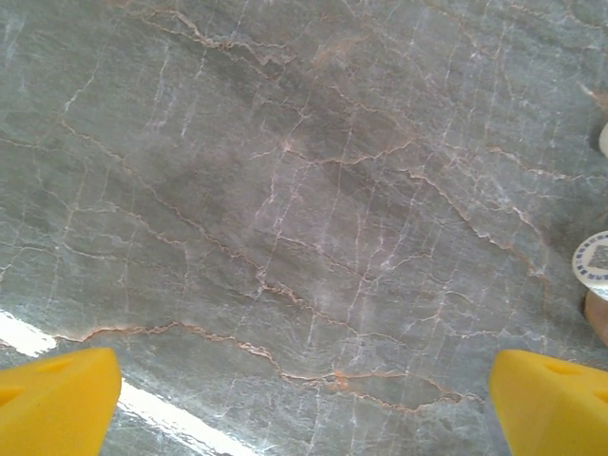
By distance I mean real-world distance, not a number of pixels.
[request] Pixel (161,128) to pixel (88,61), how far? A rough figure will do.
[reply] 33 mm
[request] Let me know the depth of pixel (161,128). A rough figure will do.
[reply] 139 mm
[request] Is distance camera to the table near (286,190) smaller than 65 mm?
[reply] no
[request] What's the camera depth reading for pixel (376,226)? A rough figure will do.
[reply] 169 mm
[request] How far away from the viewer does pixel (64,72) sit? A rough figure will do.
[reply] 129 mm
[request] What's the range from the camera to pixel (61,36)? A rough figure will do.
[reply] 128 mm
[request] Checking: how far is pixel (563,125) from my camera right now? A rough figure will do.
[reply] 198 mm
[request] Distance of pixel (88,61) from the lens? A rough figure will do.
[reply] 131 mm
